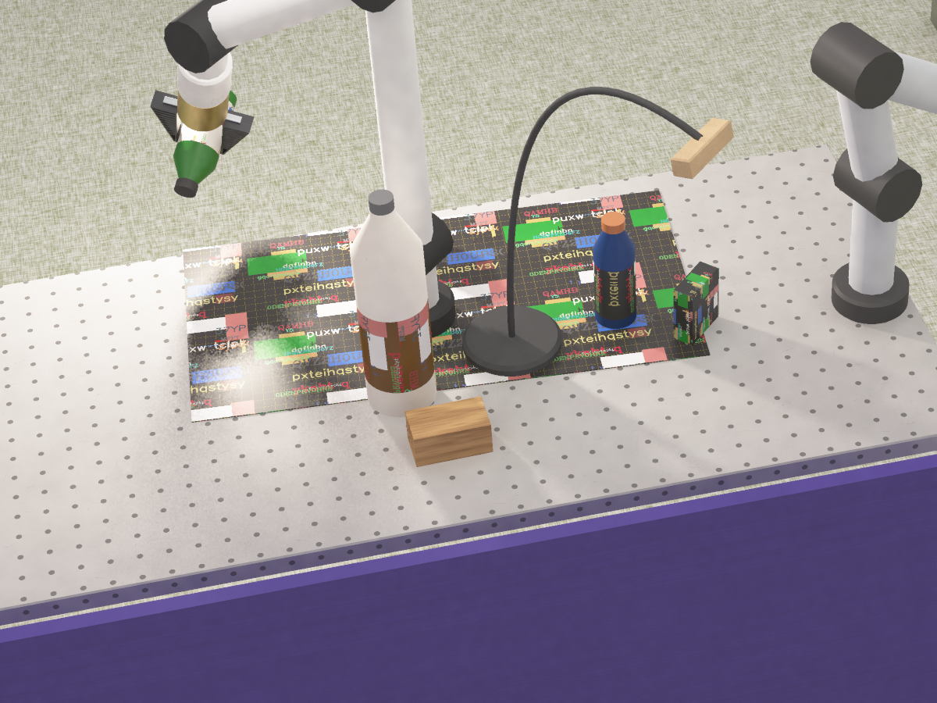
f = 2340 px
Seen from the camera, the box at (696, 302) lies at a depth of 2.95 metres.
For the spot at (444, 205) versus the spot at (107, 390), the deeper object is the spot at (444, 205).
The box at (696, 302) and the block at (449, 431) are 0.37 metres apart.
The bottle at (614, 273) lies at roughly 2.96 metres from the camera.
A string stretched from the spot at (107, 390) to the bottle at (614, 273) would measure 0.67 metres.
The camera sees the block at (449, 431) at a depth of 2.83 metres.
From the lens, the spot at (69, 654) is about 2.57 metres away.
The Euclidean distance from the spot at (139, 459) to the spot at (507, 369) measures 0.47 metres.
